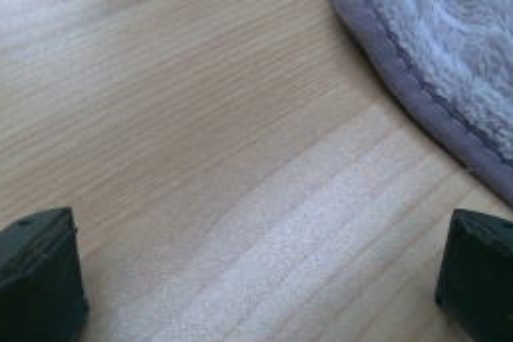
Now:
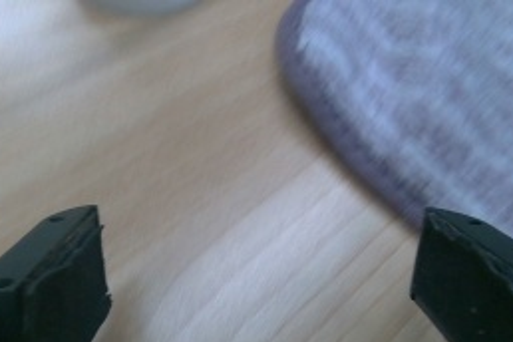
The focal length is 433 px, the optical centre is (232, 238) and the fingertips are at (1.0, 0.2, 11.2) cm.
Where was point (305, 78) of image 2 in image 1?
[366, 9]
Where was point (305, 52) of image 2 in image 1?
out of view
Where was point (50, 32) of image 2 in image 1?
out of view
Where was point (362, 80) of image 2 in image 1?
[429, 14]
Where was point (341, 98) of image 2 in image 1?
[406, 31]
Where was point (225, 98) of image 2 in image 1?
[276, 35]
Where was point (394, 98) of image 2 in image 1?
[464, 34]
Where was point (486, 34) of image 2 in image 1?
out of view
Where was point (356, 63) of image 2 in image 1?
out of view
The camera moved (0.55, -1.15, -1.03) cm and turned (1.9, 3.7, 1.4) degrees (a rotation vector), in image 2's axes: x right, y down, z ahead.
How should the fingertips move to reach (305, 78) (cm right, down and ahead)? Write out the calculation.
Same point in image 1: (366, 9)
Lens distortion: small
With the camera's turn undone = (366, 9) rotated by (-1.9, -3.7, -1.4) degrees = (329, 28)
Disparity in y = 28 − 78 = -50 px
Pixels from centre = 28 − 238 = -210 px
Depth = (focal length × move down − pixels from centre × move ahead) / disparity = (433 × (-1.15) − (-210) × (-1.03)) / (-50) = (-497.95 − 216.3) / (-50) = -714.25 / (-50) = 14.3 cm
Right of the camera = (x − centre x) × depth / focal length = (305 − 232) × 14.3 / 433 = 2.4 cm
Down from the camera = (y − centre y) × depth / focal length = (78 − 238) × 14.3 / 433 = -5.3 cm
Offset = (right, down, depth) − fingertips = (2.4, -5.3, 14.3) − (1.0, 0.2, 11.2) = (1.4, -5.5, 3.1) cm
Between the fingers? no
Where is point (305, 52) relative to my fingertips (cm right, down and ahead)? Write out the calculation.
Same point in image 1: out of view, so can't triangulate
Depth ≈ 14.8 cm
Right of the camera = (x − centre x) × depth / focal length = (305 − 232) × 14.8 / 433 = 2.5 cm
Down from the camera = (y − centre y) × depth / focal length = (52 − 238) × 14.8 / 433 = -6.4 cm
Offset = (right, down, depth) − fingertips = (2.5, -6.4, 14.8) − (1.0, 0.2, 11.2) = (1.5, -6.6, 3.6) cm
Between the fingers? no
